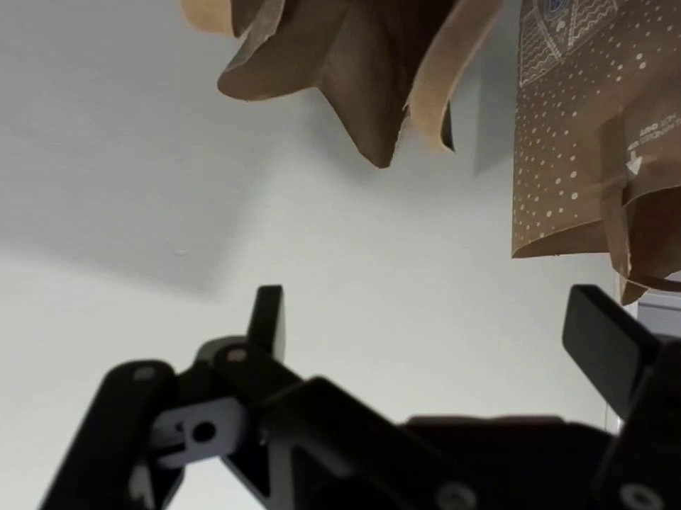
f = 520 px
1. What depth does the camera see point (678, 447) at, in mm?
Around 81 millimeters.
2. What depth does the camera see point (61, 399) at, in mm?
Around 398 millimeters.
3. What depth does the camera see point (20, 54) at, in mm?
Around 425 millimeters.
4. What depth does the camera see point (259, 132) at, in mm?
Around 534 millimeters.
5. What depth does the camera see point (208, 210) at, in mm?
Around 488 millimeters.
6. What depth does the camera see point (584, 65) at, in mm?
Around 400 millimeters.
